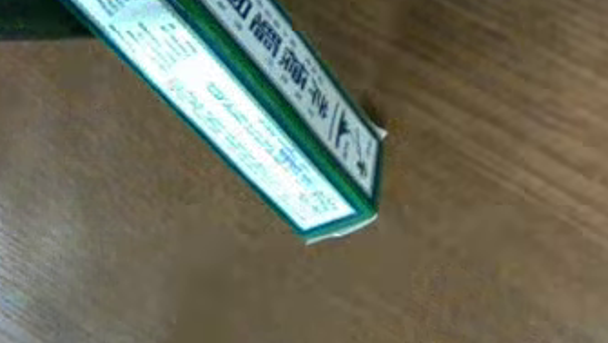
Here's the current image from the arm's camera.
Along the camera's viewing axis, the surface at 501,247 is 17.7 centimeters out.
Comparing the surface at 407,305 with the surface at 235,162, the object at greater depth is the surface at 407,305.
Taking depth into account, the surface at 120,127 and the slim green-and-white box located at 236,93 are 10.0 centimeters apart.
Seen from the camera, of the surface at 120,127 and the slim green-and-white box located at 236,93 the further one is the surface at 120,127.
